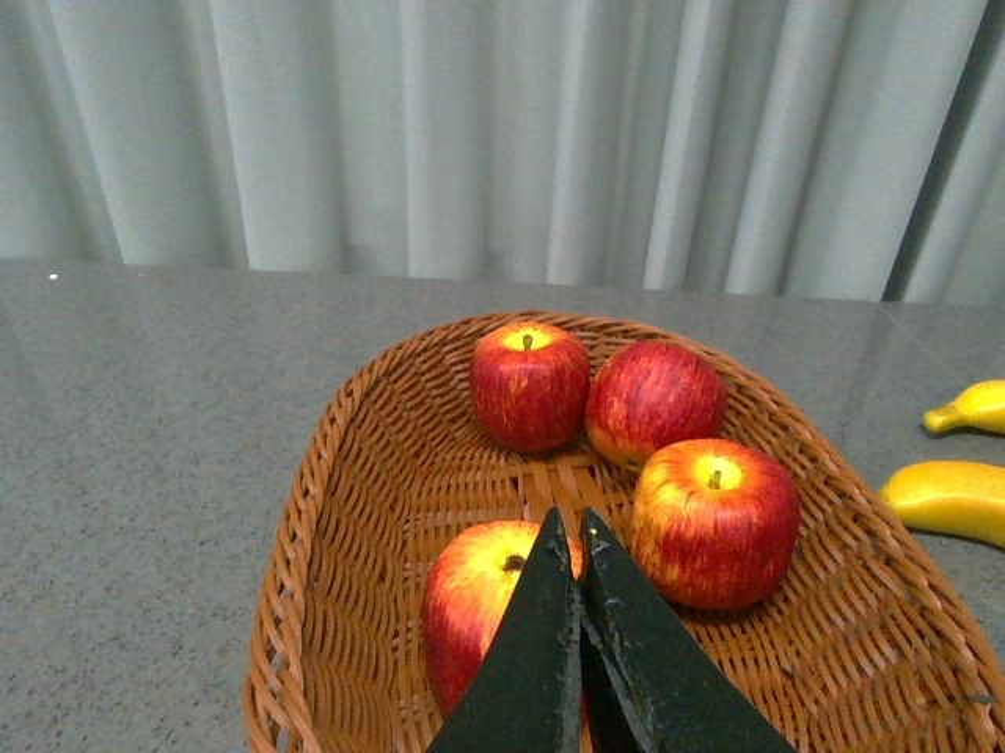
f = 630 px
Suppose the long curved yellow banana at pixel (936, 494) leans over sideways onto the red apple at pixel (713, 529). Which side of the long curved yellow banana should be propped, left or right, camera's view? Left.
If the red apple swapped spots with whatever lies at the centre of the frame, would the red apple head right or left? Left.
